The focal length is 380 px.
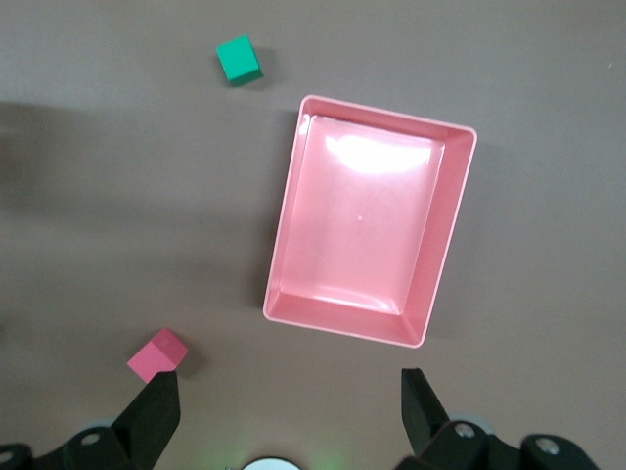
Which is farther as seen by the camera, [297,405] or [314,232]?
[297,405]

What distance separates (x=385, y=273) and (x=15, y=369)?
70.5 centimetres

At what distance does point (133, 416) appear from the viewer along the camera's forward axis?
0.377 feet

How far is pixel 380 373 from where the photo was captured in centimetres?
67.8

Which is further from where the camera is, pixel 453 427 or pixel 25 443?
pixel 25 443

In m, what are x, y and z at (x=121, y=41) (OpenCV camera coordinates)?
(-0.303, -0.305, 0.587)

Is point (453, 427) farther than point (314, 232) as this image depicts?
No

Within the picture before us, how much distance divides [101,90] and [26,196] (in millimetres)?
224

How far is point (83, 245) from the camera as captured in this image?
25.57 inches

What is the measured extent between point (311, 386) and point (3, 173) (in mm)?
643

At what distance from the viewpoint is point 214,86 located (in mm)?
596

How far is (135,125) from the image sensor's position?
610mm

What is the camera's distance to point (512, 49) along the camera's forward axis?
0.574 meters

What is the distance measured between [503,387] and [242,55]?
2.315ft

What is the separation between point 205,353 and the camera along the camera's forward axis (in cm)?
68.1

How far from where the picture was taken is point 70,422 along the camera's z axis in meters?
0.716

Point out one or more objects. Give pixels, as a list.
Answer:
- pink bin (290,230)

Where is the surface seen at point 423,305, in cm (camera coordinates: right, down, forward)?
(16.3, 10.5, 57.3)
